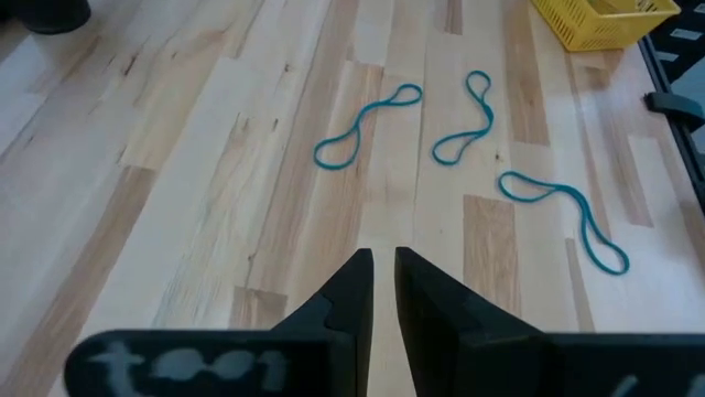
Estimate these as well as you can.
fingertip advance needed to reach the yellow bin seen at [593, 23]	34.1 cm
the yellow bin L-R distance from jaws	25.4 cm right
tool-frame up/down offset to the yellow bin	10.8 cm up
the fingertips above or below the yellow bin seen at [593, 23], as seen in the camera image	below
